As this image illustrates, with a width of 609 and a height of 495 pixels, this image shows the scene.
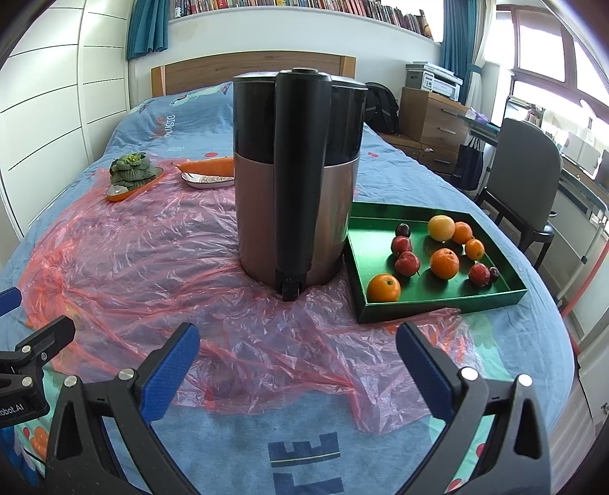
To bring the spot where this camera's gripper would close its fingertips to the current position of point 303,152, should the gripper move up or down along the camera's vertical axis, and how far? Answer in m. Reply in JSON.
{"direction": "up", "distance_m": 0.093}

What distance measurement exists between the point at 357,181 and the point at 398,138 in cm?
127.9

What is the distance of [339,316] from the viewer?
239mm

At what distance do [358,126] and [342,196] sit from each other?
7.2cm

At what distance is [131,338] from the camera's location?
0.199 m

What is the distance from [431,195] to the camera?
49.5 centimetres

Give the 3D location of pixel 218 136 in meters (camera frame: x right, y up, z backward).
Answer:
(-0.325, 0.483, -0.829)

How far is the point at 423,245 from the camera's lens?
0.351 metres

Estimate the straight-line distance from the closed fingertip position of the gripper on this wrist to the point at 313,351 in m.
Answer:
0.095

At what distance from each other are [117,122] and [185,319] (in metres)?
1.916

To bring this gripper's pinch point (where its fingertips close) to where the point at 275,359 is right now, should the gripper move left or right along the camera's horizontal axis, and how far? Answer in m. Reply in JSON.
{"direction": "left", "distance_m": 0.022}

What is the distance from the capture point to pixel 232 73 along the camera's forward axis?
1.274 metres

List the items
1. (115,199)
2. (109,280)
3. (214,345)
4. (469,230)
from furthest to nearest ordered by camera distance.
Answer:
(115,199)
(469,230)
(109,280)
(214,345)

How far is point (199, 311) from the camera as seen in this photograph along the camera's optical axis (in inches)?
9.21

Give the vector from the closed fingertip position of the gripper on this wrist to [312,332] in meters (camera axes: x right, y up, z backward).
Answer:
(0.013, -0.040, -0.091)

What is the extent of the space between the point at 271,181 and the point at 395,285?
0.167m

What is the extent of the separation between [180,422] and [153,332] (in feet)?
0.335

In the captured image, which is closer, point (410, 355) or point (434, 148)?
point (410, 355)

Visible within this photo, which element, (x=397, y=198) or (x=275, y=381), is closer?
(x=275, y=381)

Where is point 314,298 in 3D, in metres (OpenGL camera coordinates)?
(0.018, -0.048, -0.254)

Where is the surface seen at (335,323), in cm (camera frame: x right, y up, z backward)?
(3.9, -7.1, -23.2)

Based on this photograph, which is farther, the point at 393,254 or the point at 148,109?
the point at 148,109

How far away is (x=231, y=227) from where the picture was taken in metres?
0.356

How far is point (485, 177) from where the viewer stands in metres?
1.344

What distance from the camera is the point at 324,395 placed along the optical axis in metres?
0.179

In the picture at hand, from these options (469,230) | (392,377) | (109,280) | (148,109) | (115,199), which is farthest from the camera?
(148,109)

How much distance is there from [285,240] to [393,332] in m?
0.151
